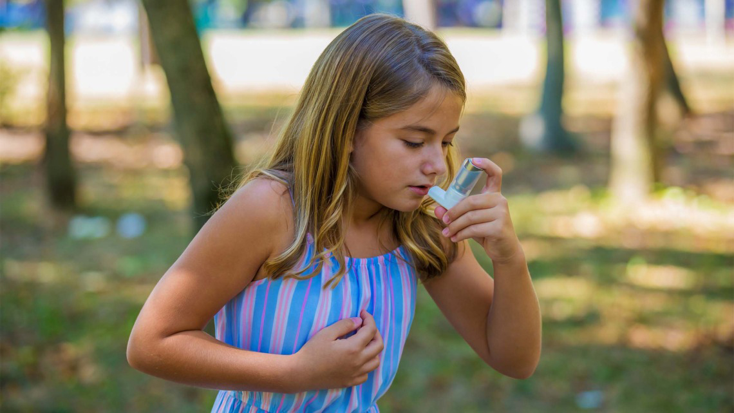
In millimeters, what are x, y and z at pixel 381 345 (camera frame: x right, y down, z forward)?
(30, 287, 1586)

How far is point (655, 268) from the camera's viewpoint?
18.9 feet

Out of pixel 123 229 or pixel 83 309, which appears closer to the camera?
pixel 83 309

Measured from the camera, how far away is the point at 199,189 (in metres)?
3.14

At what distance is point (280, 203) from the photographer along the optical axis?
1.62 meters

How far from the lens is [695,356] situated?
4441mm

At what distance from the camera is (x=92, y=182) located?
27.9 ft

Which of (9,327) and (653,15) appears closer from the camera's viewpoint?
(9,327)

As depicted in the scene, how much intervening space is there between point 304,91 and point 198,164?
1.52 metres

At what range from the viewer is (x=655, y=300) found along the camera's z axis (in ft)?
16.9

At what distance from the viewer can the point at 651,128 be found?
7.40 meters

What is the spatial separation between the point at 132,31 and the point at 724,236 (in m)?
22.0

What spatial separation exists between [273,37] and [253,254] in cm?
2522

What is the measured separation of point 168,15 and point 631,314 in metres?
3.46

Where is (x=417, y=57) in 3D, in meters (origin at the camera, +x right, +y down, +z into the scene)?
(0.11, -0.32, 1.65)

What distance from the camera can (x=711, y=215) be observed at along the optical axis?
7.08 metres

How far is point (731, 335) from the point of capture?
4.66 metres

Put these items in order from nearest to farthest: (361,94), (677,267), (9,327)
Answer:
(361,94)
(9,327)
(677,267)

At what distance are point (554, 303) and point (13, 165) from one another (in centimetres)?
703

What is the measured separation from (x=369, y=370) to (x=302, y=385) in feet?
0.46

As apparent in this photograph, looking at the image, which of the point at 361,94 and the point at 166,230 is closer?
the point at 361,94

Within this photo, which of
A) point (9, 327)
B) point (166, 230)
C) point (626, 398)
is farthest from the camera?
point (166, 230)

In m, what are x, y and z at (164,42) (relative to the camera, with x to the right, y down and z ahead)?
(-0.82, -0.66, 3.09)
